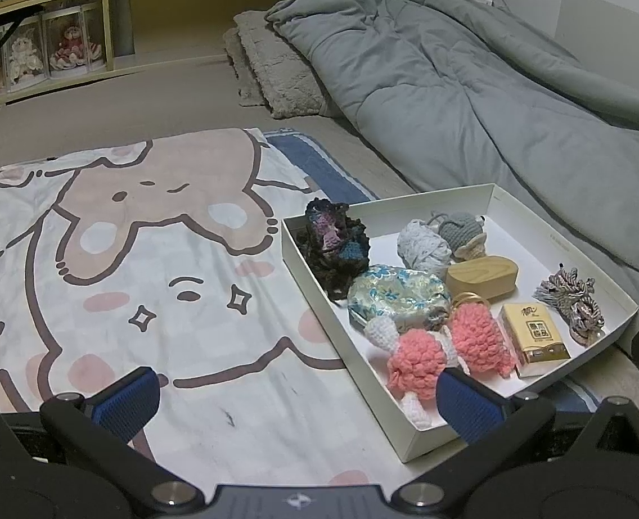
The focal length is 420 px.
How much distance lies between the spot at pixel 346,417 and the spot at pixel 18,14, point to point, in mm? Roughly is fine. Answer in JSON.
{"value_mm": 1296}
What's the z-distance of the spot at pixel 274,287 from the camera, in mm? Roughly is fine. Answer in JSON.
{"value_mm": 428}
Tell which is farther away: the spot at pixel 346,417 or the spot at pixel 171,60. Answer in JSON.
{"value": "spot at pixel 171,60"}
How much farther than the spot at pixel 269,189 is the spot at pixel 18,14 from the camera, in mm? Roughly is fine. Answer in JSON.
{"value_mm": 236}
Estimate the camera's range to the spot at pixel 235,359. Use mm. Roughly is fine. Answer in JSON.
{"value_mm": 351}
